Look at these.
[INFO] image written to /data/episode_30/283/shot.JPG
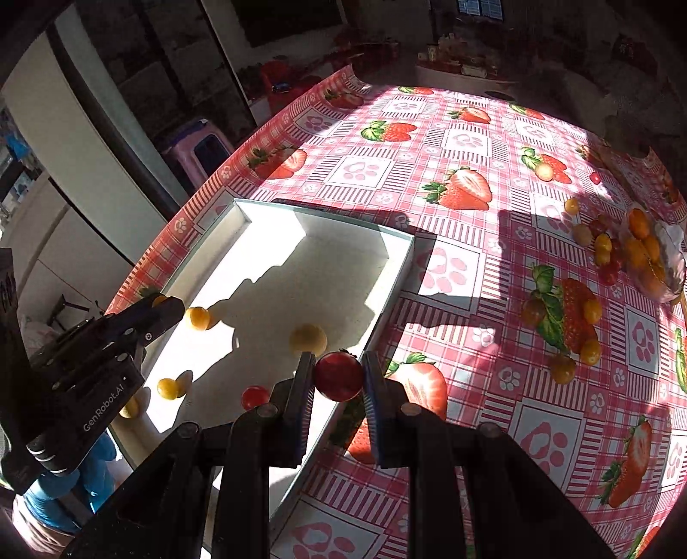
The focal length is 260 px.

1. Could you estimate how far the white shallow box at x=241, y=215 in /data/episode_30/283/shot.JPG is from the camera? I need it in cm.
I'd estimate 29.0 centimeters.
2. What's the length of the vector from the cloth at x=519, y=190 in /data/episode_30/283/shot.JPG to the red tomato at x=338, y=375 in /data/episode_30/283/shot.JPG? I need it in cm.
Just about 30.2 centimeters.
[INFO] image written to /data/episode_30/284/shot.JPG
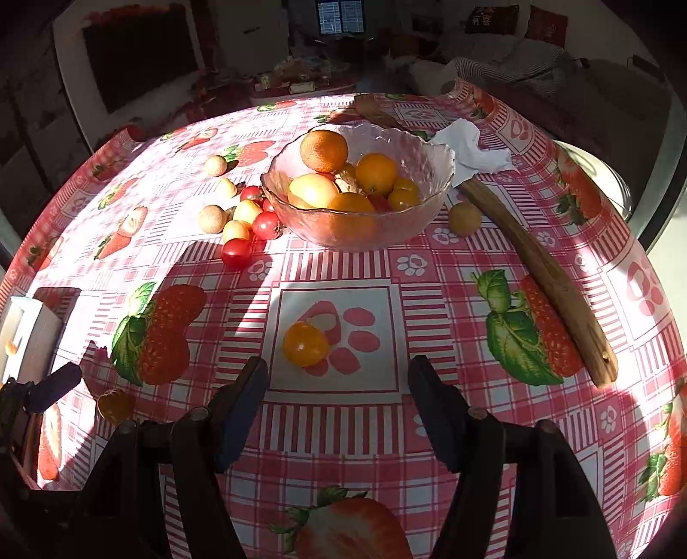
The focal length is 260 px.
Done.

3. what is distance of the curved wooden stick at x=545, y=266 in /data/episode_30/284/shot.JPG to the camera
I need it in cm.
It's about 14.0 centimeters away.
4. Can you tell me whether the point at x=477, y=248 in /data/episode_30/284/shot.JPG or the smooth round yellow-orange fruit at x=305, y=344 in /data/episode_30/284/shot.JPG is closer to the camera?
Going with the smooth round yellow-orange fruit at x=305, y=344 in /data/episode_30/284/shot.JPG.
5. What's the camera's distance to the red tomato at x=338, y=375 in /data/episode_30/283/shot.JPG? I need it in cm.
Looks like 10.5 centimeters.
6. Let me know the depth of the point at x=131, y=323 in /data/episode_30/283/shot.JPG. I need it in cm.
About 12.8 centimeters.
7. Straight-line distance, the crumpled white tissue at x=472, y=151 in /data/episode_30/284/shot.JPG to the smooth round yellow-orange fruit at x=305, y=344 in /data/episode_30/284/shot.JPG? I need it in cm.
My estimate is 21.5 centimeters.
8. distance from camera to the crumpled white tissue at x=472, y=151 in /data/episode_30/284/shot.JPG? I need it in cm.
That's 18.9 centimeters.
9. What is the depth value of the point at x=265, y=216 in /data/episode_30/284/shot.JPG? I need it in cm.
I'd say 17.3 centimeters.
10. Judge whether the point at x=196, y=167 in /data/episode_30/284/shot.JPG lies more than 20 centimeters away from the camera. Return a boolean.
true
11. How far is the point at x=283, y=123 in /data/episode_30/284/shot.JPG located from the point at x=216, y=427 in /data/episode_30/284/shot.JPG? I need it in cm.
Around 41.2 centimeters, point to point.
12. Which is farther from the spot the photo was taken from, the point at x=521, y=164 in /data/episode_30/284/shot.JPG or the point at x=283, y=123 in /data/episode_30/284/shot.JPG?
My answer is the point at x=283, y=123 in /data/episode_30/284/shot.JPG.
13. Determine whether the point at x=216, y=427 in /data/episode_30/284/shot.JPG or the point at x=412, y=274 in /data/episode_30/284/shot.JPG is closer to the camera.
The point at x=216, y=427 in /data/episode_30/284/shot.JPG is closer.
